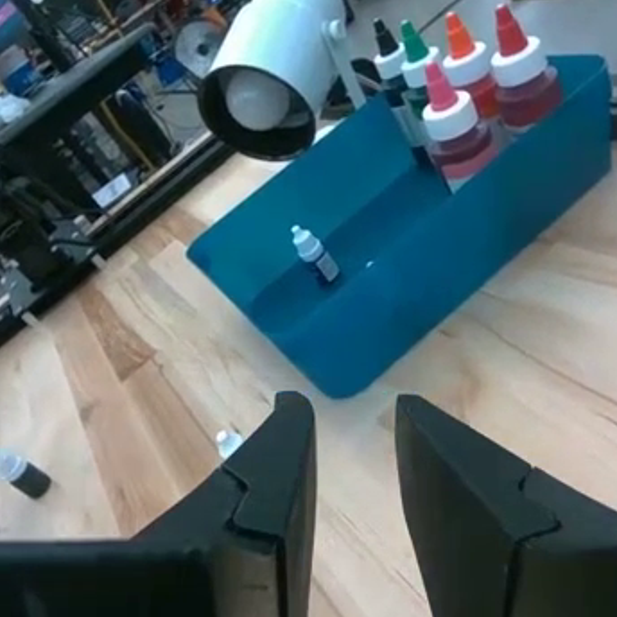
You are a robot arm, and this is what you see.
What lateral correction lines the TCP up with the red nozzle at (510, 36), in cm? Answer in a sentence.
Measured sideways from the fingers, the position of the red nozzle at (510, 36) is 10.3 centimetres right.
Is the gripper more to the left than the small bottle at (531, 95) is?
yes
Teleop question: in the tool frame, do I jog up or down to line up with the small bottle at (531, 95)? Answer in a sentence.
In gripper coordinates, the vertical direction toward the small bottle at (531, 95) is up.
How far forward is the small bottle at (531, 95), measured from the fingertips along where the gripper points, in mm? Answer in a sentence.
Along where the gripper points, the separation between its tips and the small bottle at (531, 95) is 249 millimetres.
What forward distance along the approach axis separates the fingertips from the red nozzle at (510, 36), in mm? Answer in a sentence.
Only counting the approach direction, the red nozzle at (510, 36) is forward of the fingertip plane by 252 millimetres.
